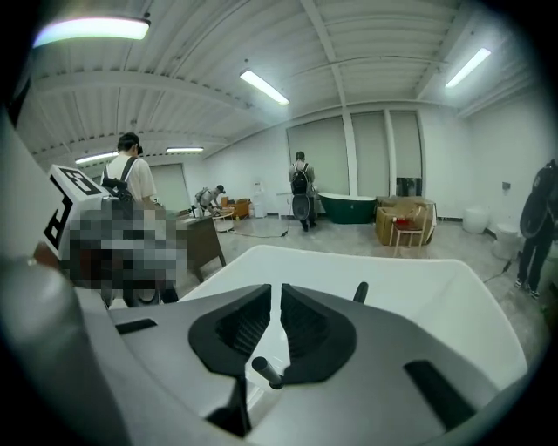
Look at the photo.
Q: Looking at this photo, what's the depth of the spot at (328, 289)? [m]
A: Looks like 0.813 m.
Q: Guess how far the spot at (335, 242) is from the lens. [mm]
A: Looks like 2064 mm.
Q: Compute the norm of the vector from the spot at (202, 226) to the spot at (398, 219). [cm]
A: Close to 253.5 cm.
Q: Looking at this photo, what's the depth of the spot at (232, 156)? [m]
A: About 4.508 m.
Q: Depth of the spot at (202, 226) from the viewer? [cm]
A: That's 152.2 cm.
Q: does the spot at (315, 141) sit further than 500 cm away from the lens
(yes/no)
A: no
